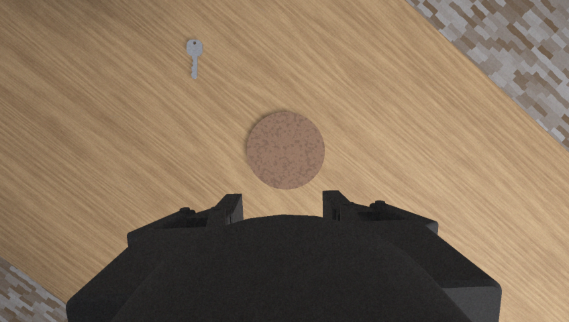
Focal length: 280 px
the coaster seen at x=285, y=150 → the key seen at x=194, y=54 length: 16.9 centimetres.
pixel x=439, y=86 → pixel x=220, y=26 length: 28.9 centimetres.
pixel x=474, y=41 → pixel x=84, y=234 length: 124.3 centimetres.
